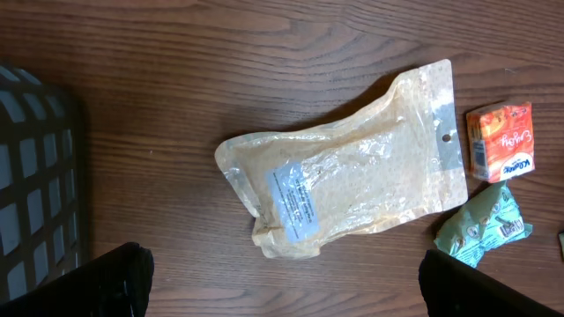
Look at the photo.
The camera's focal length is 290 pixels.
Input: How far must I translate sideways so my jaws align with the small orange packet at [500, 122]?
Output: 8.4 in right
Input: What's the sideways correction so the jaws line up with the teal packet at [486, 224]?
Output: 8.4 in right
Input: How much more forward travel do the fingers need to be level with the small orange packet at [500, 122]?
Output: 7.7 in
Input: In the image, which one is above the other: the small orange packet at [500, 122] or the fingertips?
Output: the small orange packet at [500, 122]
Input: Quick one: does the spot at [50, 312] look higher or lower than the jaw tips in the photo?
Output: lower
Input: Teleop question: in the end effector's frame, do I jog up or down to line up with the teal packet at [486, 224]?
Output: down
